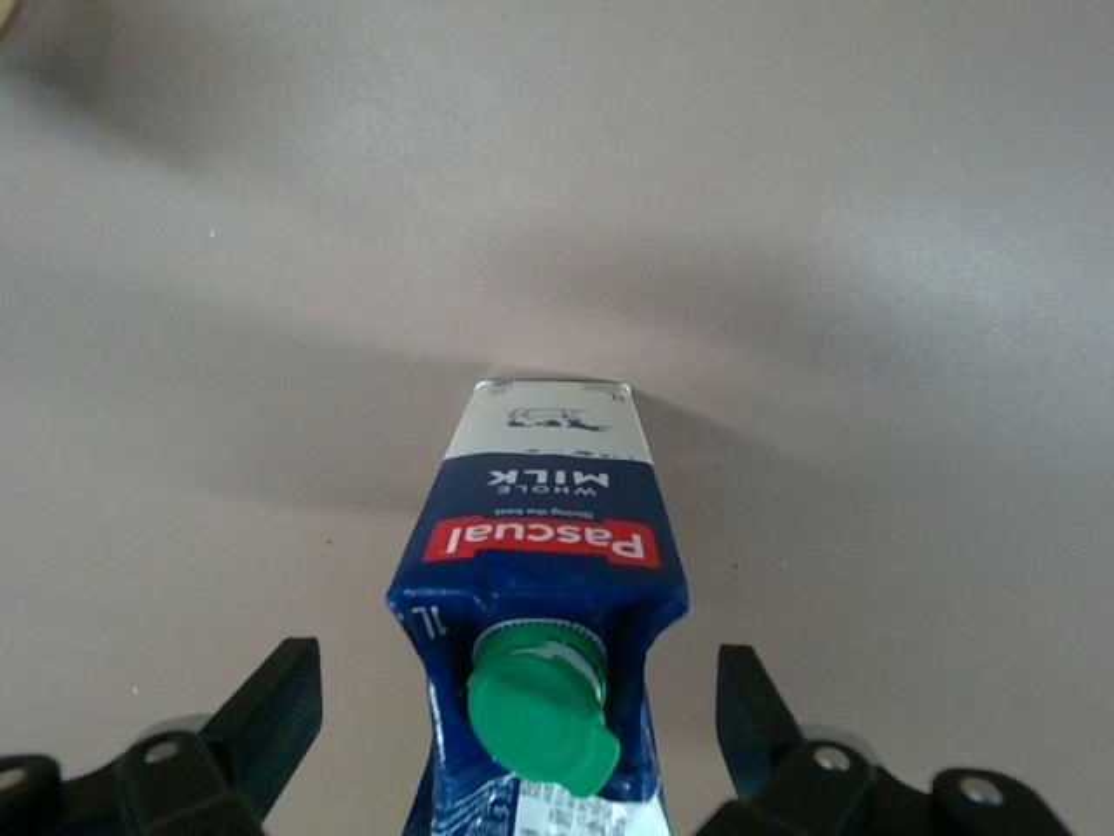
Query: How much jaw opening does the green cap require (meters)?
Result: ~0.027 meters
